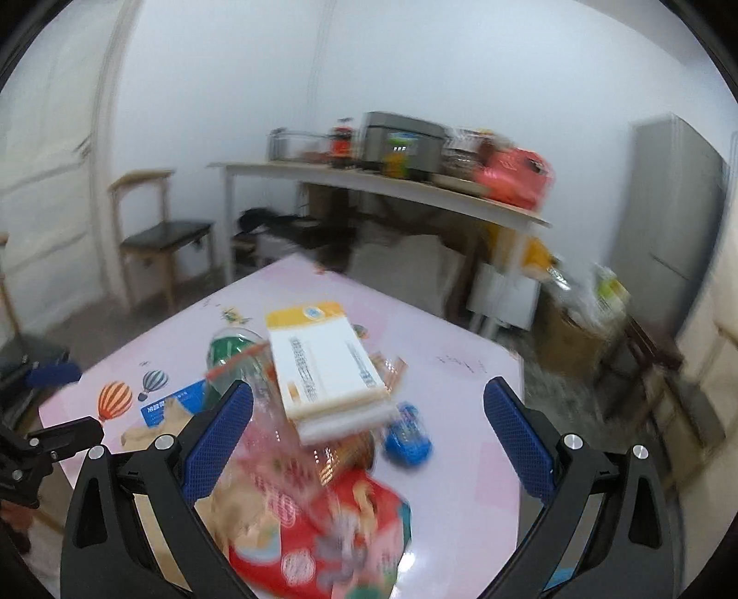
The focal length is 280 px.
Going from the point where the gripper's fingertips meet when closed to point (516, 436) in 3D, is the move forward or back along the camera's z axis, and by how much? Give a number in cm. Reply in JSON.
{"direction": "back", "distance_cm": 5.4}

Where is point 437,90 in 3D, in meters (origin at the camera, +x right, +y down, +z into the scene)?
(0.518, -1.554, 1.564)

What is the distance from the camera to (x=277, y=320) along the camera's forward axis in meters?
0.25

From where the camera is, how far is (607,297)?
1242mm

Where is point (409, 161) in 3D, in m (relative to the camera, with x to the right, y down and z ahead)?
(0.126, -0.412, 0.730)

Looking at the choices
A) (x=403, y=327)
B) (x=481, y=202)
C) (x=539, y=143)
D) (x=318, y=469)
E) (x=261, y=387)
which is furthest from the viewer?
(x=539, y=143)

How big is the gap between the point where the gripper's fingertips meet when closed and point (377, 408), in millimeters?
66

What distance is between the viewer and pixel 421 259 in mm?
1323

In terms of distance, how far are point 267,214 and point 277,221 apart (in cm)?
6.6

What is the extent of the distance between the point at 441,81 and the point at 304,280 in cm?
190.4

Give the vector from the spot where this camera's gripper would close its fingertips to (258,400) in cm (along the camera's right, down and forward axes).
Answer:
(-8.8, 4.1, 8.4)

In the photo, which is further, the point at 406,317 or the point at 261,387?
the point at 406,317

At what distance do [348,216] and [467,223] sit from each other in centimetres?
80.5

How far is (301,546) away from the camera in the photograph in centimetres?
15.1

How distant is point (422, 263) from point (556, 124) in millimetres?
1466

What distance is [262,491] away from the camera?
17.5 cm

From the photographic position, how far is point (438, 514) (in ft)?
0.75

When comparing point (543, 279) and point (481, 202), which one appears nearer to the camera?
point (481, 202)

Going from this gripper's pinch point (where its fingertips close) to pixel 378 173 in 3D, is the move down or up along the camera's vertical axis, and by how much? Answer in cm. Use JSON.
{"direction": "up", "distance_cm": 42.1}

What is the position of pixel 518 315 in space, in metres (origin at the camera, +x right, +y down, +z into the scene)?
(0.864, 0.058, 1.441)

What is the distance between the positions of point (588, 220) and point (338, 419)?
7.142ft

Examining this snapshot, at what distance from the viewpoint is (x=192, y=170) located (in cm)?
126.4

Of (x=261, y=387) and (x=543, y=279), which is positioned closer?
(x=261, y=387)

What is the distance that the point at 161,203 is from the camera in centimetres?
116.6

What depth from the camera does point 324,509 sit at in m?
0.18

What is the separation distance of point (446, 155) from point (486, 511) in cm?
90.7

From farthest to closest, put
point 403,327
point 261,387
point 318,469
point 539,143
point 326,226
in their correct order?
1. point 539,143
2. point 326,226
3. point 403,327
4. point 261,387
5. point 318,469
